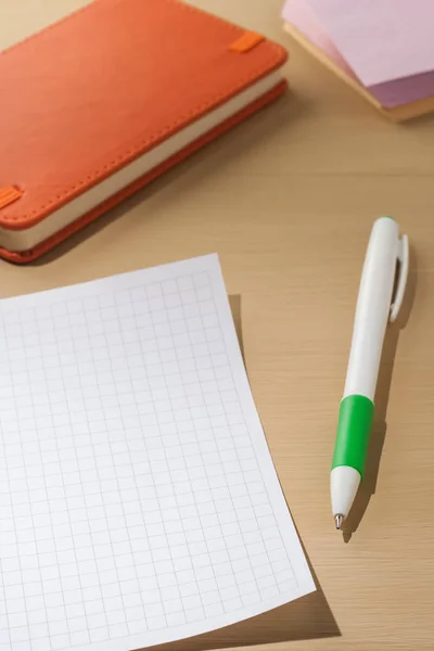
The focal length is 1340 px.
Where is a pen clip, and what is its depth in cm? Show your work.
Position in the image: (400, 277)
Opposite edges: (392, 322), (406, 235)
Size in pixels = sqrt((406 - 392)^2 + (322 - 235)^2) = 88 px
True size ≈ 3.6 cm
Depth = focal length * true size / size in pixels = 1340 * 3.6 / 88 = 54.8 cm
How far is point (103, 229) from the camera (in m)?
0.574
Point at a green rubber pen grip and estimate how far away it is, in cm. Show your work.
Position in the image: (353, 432)
Opposite edges: (348, 464), (358, 395)
Size in pixels = sqrt((358 - 348)^2 + (464 - 395)^2) = 70 px
True size ≈ 2.5 cm
Depth = focal length * true size / size in pixels = 1340 * 2.5 / 70 = 47.9 cm
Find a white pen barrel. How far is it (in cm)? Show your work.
Position in the image: (372, 308)
Opposite edges: (359, 393), (387, 217)
Size in pixels = sqrt((387 - 359)^2 + (393 - 217)^2) = 178 px
True size ≈ 6.9 cm
Depth = focal length * true size / size in pixels = 1340 * 6.9 / 178 = 51.9 cm
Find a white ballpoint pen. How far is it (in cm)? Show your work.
Position in the image: (367, 358)
Opposite edges: (336, 527), (393, 219)
Size in pixels = sqrt((393 - 336)^2 + (527 - 219)^2) = 313 px
True size ≈ 11.9 cm
Depth = focal length * true size / size in pixels = 1340 * 11.9 / 313 = 50.9 cm
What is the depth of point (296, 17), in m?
0.664
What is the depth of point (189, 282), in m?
0.538
